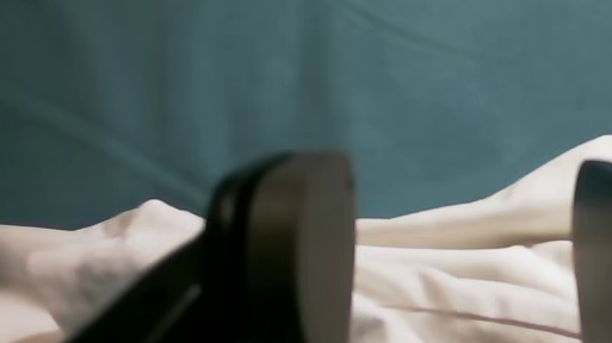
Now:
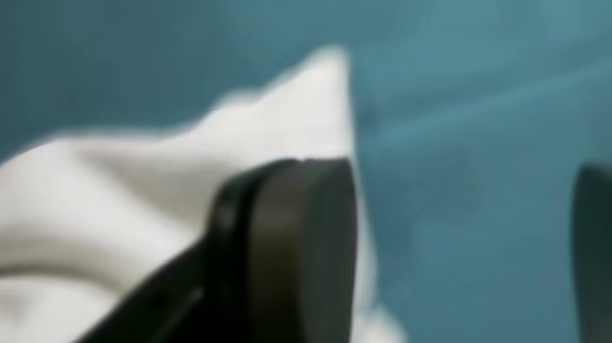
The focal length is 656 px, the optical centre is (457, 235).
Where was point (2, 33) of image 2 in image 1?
[532, 75]
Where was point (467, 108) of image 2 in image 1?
out of view
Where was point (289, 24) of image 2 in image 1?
out of view
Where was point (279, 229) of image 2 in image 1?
on the gripper
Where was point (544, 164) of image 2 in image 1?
out of view
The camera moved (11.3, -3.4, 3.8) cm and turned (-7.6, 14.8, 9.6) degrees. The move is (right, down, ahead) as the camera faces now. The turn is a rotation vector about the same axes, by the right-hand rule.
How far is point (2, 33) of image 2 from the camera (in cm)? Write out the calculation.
Same point in image 1: (532, 75)
Lens distortion: small
With the camera's turn undone = (532, 75) rotated by (7.6, -14.8, -9.6) degrees = (325, -19)
Parallax in x = 325 - 2 = 323 px
Pixels from centre = 325 - 457 = -132 px
Depth = (focal length * move right - pixels from centre * move ahead) / parallax = (656 * 11.3 - (-132) * 3.8) / 323 = (7412.8 - (-501.6)) / 323 = 7914.4 / 323 = 24.5 cm
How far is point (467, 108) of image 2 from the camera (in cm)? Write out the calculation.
Same point in image 1: out of view, so can't triangulate
Depth by eye: about 26.0 cm
